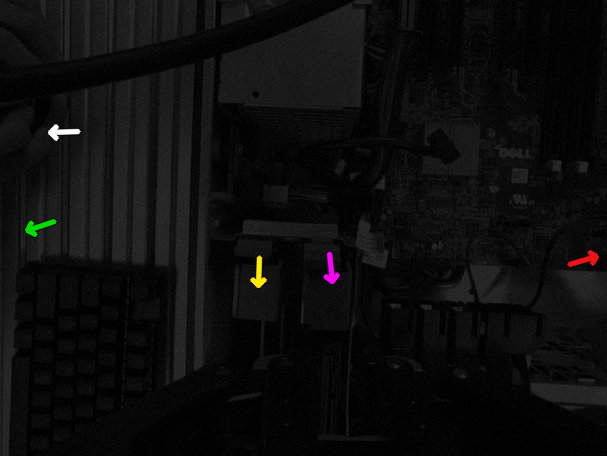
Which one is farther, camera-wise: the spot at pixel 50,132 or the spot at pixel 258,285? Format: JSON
{"answer": "spot at pixel 50,132"}
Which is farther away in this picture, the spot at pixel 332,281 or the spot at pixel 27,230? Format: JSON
{"answer": "spot at pixel 27,230"}
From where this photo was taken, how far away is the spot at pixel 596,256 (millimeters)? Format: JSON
{"answer_mm": 303}
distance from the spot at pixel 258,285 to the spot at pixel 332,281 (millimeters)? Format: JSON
{"answer_mm": 35}
